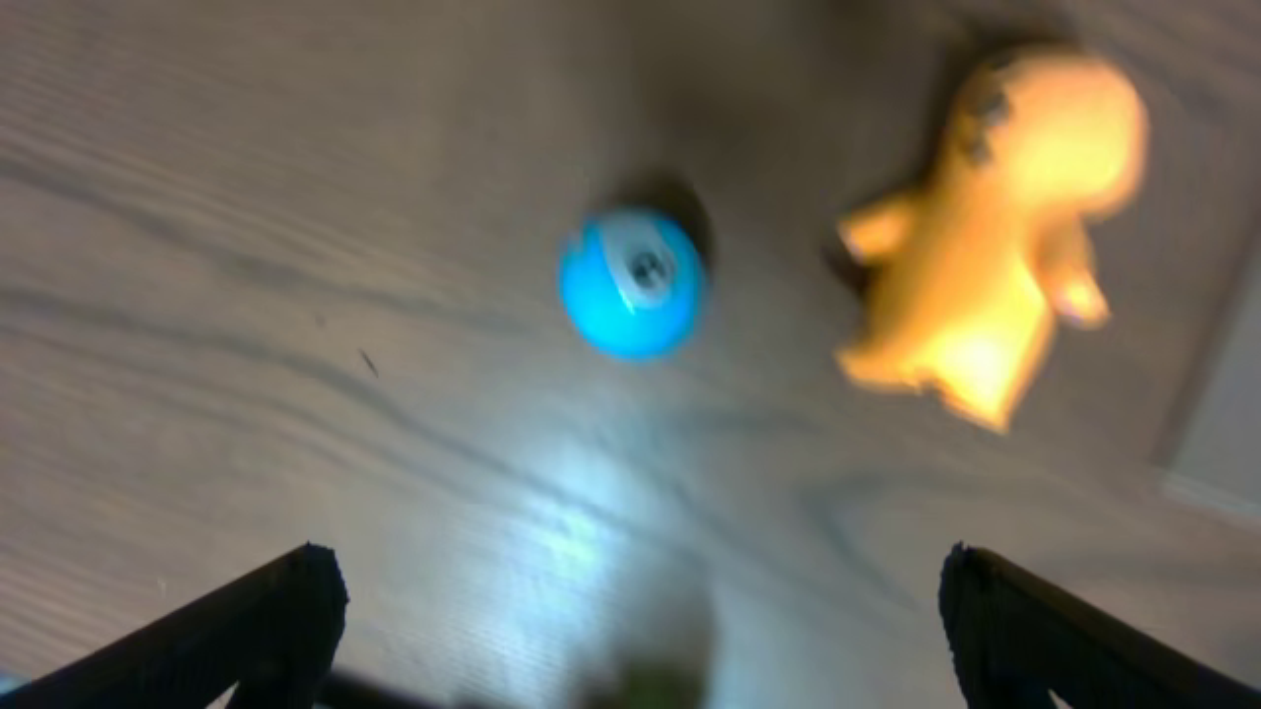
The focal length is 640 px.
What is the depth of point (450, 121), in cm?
29.3
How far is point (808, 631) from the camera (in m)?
0.308
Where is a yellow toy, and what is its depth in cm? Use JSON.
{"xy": [974, 243], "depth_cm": 23.1}
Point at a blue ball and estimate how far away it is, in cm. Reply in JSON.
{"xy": [633, 272], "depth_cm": 23.7}
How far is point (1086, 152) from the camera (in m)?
0.220
